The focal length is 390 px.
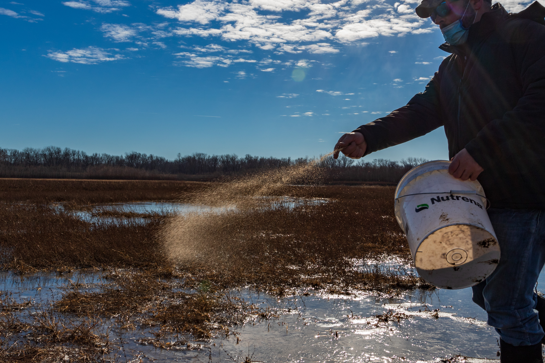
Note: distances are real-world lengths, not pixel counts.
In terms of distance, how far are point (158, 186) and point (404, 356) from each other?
4125 cm

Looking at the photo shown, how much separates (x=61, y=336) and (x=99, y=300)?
1364 millimetres

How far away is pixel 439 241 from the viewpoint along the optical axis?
2211 mm

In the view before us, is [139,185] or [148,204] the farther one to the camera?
[139,185]

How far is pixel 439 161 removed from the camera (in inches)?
91.0

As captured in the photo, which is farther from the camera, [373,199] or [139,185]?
[139,185]

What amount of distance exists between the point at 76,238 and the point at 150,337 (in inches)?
256

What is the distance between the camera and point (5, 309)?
4518 mm

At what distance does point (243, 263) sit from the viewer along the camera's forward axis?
756 centimetres

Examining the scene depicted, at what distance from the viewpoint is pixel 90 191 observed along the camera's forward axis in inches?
1291

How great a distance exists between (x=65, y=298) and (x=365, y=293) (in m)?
4.22

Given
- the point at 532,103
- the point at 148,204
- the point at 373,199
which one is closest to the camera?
the point at 532,103

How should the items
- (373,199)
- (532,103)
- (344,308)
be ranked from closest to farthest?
(532,103) → (344,308) → (373,199)

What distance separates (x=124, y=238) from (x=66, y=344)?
20.4ft

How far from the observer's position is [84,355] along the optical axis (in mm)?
3227

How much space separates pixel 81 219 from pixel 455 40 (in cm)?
1491

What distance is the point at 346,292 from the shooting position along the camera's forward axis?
232 inches

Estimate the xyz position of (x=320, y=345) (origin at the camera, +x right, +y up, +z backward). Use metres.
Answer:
(0.46, -1.59, -3.83)

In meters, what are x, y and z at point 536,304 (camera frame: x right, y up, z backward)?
(1.44, -0.67, -2.22)

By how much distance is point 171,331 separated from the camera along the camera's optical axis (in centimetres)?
411

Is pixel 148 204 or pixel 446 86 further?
pixel 148 204

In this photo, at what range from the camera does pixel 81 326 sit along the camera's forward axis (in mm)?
3863

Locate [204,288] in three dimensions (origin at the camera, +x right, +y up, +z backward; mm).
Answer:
(-1044, -1642, -5903)
